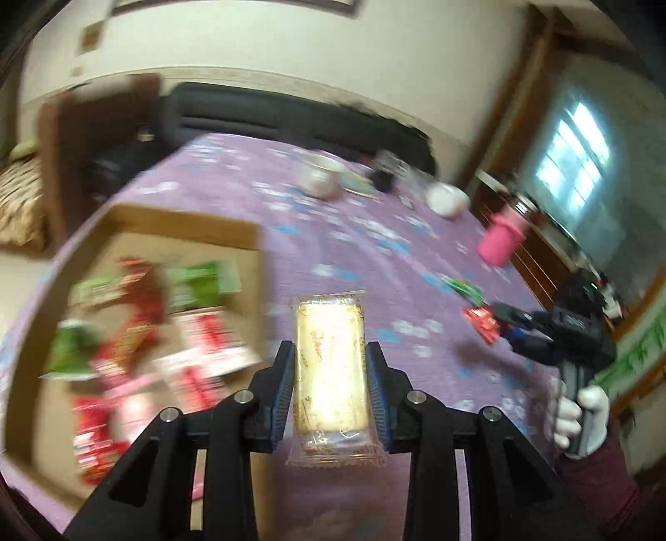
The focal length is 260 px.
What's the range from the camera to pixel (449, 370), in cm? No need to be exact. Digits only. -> 26
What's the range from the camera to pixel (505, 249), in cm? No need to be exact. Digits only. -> 49
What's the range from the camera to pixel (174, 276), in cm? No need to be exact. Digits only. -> 23
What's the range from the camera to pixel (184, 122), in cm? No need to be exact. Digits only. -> 110
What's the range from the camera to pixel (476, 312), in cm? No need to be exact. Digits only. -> 25
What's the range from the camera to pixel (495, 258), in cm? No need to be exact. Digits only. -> 51
